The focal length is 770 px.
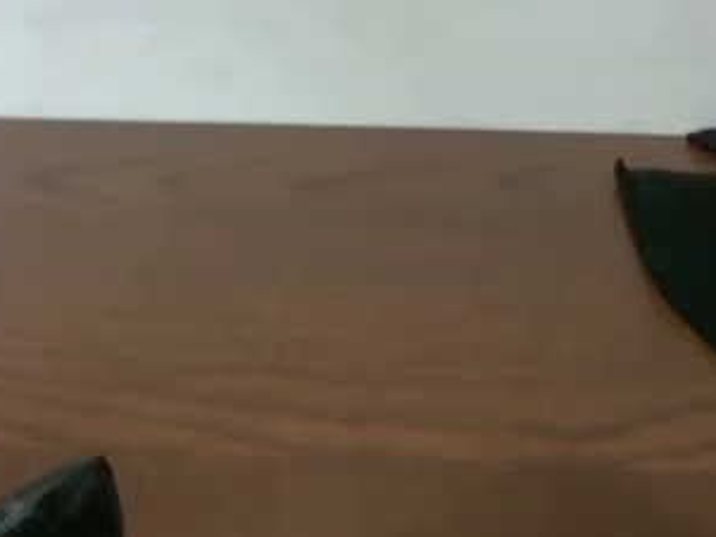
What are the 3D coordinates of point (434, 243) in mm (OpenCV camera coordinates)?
(48, -15, 470)

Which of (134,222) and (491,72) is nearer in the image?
(134,222)

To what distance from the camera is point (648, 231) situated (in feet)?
1.491

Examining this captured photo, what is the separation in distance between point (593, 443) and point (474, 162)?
0.280 m

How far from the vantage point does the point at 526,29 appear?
0.557 meters

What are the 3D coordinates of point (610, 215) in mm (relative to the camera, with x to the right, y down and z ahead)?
(165, -35, 486)

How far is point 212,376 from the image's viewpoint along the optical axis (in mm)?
385

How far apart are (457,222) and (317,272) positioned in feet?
0.323

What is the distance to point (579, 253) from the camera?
450 millimetres

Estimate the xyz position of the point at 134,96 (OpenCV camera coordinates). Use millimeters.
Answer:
(-175, -139, 652)

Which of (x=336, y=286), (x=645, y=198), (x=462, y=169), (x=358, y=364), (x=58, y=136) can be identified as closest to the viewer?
(x=358, y=364)

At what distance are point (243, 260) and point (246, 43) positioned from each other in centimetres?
21.8

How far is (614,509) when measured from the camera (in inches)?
11.62

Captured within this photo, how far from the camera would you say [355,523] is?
30.4 centimetres

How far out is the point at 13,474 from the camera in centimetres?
34.5

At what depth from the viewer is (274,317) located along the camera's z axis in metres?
0.421

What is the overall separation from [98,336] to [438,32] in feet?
1.060

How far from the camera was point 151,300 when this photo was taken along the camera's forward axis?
1.448 feet

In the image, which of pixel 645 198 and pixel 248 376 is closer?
pixel 248 376

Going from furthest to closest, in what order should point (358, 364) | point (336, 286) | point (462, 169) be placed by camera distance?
point (462, 169), point (336, 286), point (358, 364)

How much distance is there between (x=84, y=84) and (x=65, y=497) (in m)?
0.615

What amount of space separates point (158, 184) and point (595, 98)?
0.328 meters

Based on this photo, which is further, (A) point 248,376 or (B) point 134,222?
(B) point 134,222
